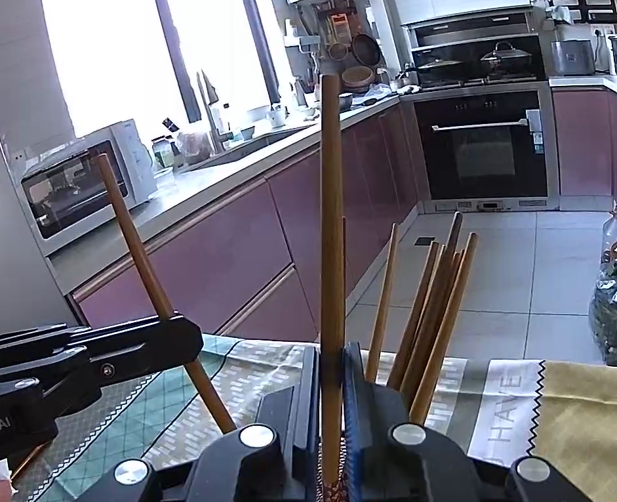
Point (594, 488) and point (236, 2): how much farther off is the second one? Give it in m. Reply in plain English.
Point (236, 2) sits 1.94 metres further back.

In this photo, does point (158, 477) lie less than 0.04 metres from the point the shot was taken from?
no

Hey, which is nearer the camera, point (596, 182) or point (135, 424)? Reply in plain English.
Point (135, 424) is closest.

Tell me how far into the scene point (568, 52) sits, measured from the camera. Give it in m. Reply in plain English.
I'd estimate 1.73 metres.

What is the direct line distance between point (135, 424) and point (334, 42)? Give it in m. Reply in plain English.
Roughly 2.77 metres in a straight line.

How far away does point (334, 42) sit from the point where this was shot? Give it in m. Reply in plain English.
About 2.58 metres.

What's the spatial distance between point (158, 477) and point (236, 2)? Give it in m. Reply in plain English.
That's roughly 2.64 metres.

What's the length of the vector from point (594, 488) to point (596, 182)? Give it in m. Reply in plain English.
About 2.31 metres.

